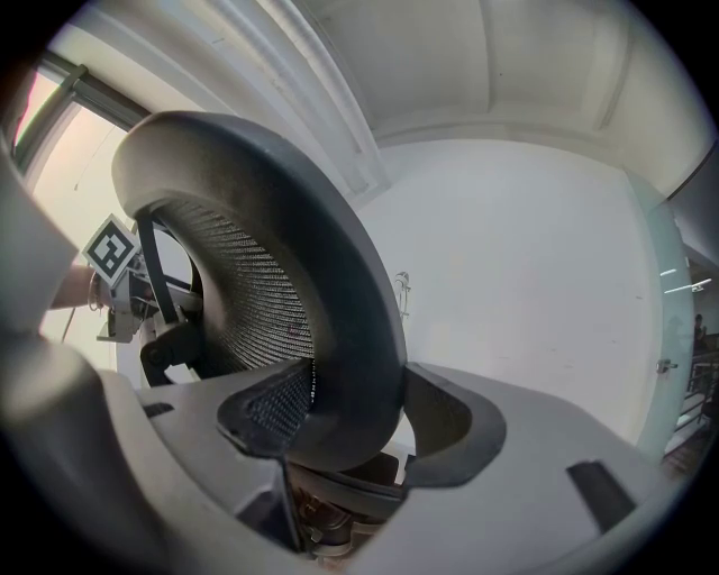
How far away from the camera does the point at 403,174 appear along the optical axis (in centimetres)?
112.8

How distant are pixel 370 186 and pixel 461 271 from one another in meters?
0.931

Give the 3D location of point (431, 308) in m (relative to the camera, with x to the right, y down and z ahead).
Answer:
(0.370, 0.126, 0.834)

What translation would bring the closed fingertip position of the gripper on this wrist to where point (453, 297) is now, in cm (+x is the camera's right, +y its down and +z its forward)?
(48.3, 1.4, 69.7)

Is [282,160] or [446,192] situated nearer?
[282,160]

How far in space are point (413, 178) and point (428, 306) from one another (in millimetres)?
915

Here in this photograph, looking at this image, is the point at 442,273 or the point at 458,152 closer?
the point at 442,273

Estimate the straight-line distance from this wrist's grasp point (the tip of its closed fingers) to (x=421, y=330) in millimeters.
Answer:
817

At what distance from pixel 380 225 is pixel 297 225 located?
111.0 cm

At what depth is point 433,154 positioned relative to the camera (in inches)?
41.97

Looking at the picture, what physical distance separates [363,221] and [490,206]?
83.3 cm

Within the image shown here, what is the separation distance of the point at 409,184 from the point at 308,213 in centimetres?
128.0

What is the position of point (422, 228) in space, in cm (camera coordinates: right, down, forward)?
(37.9, -33.6, 96.7)

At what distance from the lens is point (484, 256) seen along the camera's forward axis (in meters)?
0.776

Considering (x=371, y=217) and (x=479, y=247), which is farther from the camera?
(x=371, y=217)

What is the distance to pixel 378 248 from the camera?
1.066 metres

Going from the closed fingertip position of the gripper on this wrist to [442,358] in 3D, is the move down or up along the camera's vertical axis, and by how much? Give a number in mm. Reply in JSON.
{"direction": "down", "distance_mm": 319}

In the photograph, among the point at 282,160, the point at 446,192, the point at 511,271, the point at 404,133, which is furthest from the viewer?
the point at 404,133

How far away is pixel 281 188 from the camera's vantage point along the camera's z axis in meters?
0.065

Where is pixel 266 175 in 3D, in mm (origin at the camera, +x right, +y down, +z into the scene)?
(-42, -48, 63)

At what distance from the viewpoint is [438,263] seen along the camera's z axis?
87.9cm

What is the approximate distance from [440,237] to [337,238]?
0.991m

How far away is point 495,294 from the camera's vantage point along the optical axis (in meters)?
0.713

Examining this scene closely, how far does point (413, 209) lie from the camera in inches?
40.30

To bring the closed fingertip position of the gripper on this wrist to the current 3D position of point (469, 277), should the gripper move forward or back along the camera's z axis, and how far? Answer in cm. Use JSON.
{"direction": "forward", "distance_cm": 68.4}

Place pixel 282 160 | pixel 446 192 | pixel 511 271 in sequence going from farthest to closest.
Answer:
1. pixel 446 192
2. pixel 511 271
3. pixel 282 160

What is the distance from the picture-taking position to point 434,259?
89.4 centimetres
